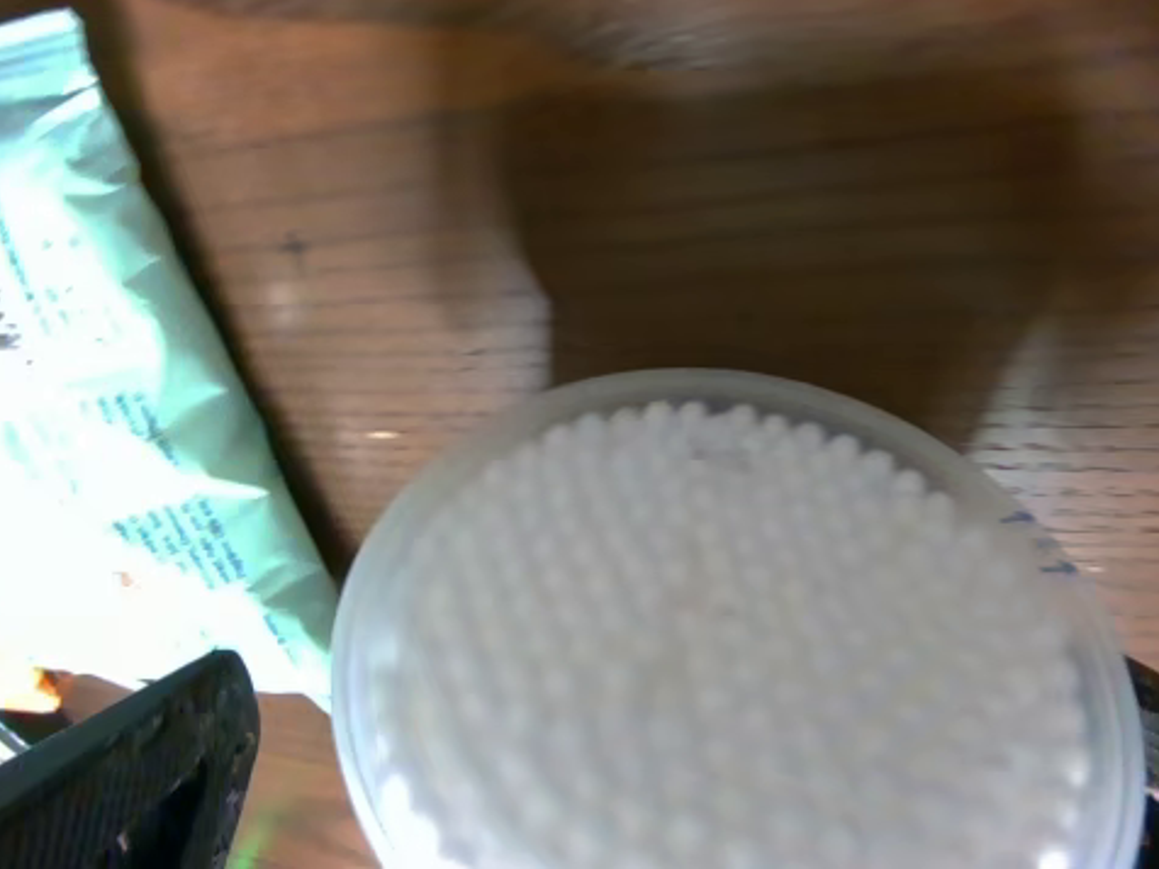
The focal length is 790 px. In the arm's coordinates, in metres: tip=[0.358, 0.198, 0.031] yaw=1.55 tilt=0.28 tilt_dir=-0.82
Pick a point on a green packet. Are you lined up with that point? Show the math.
Green packet: pixel (88, 526)
Spot straight below the gripper: (696, 487)
Gap right in the image ≈ -0.098 m
Gap up in the image ≈ -0.007 m
Image right, in the arm's axes = (cos(yaw), sin(yaw)) = (cos(1.55), sin(1.55)) = (0.021, 1.000)
Image up, in the arm's axes = (-sin(yaw), cos(yaw)) = (-1.000, 0.021)
Move = gap right × image right + gap up × image up = -0.098 × (0.021, 1.000) + (-0.007) × (-1.000, 0.021) = (0.005, -0.098) m
Goal = tip + move = (0.358, 0.198) + (0.005, -0.098) = (0.363, 0.100) m
Distance to move = √(0.005² + (-0.098)²) = 0.098 m
Lined up (within 0.02 m)? 0.098 ≥ 0.02, so no
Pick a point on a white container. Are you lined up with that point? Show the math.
White container: pixel (541, 758)
Spot straight below the gripper: (696, 487)
Gap right in the image ≈ -0.006 m
Gap up in the image ≈ 0.012 m (measured in the arm's xy plane; from this camera angle, the point appears below the landing spot)
Image right, in the arm's axes = (cos(yaw), sin(yaw)) = (cos(1.55), sin(1.55)) = (0.021, 1.000)
Image up, in the arm's axes = (-sin(yaw), cos(yaw)) = (-1.000, 0.021)
Move = gap right × image right + gap up × image up = -0.006 × (0.021, 1.000) + 0.012 × (-1.000, 0.021) = (-0.012, -0.006) m
Goal = tip + move = (0.358, 0.198) + (-0.012, -0.006) = (0.346, 0.192) m
Distance to move = √((-0.012)² + (-0.006)²) = 0.013 m
Lined up (within 0.02 m)? 0.013 < 0.02, so yes
